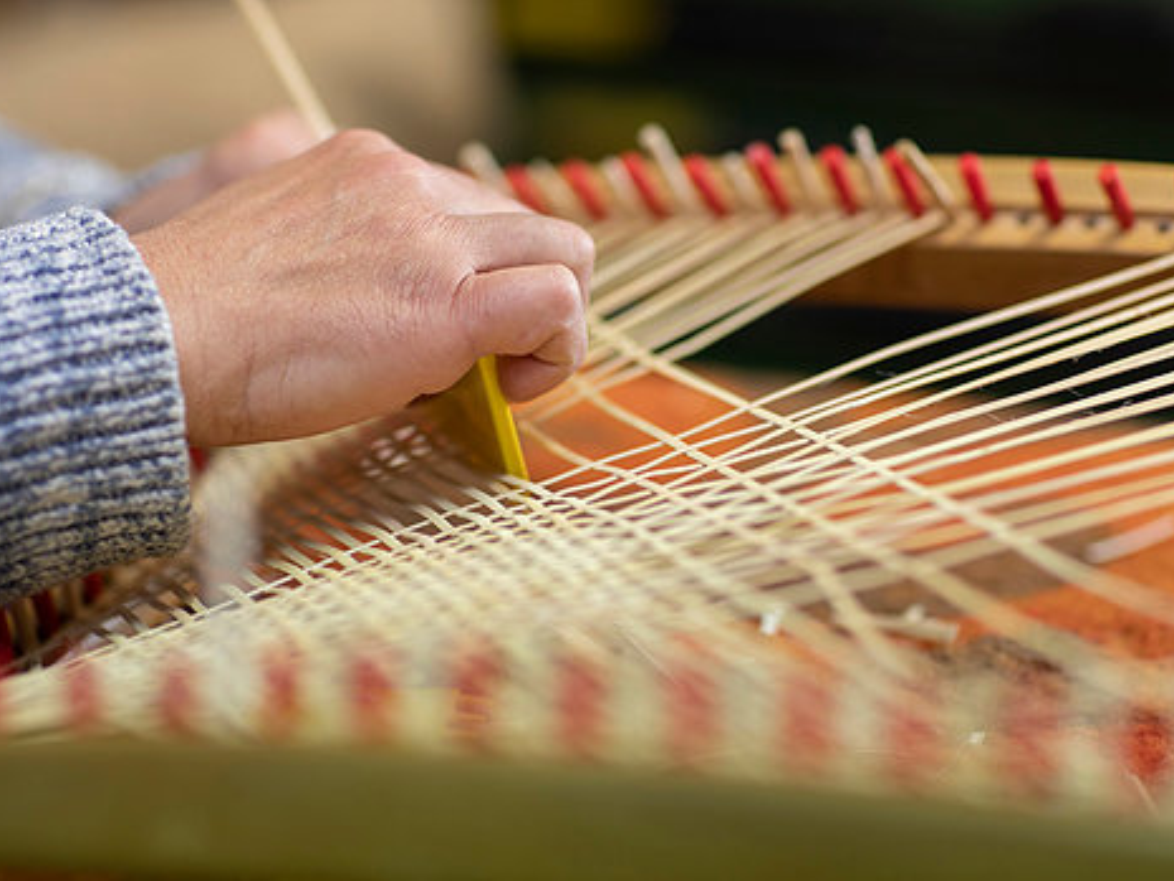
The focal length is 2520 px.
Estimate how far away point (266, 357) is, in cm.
54.5
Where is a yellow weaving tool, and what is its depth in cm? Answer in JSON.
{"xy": [483, 420], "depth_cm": 56.6}
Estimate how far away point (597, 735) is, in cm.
41.1
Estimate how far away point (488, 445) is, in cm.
56.7
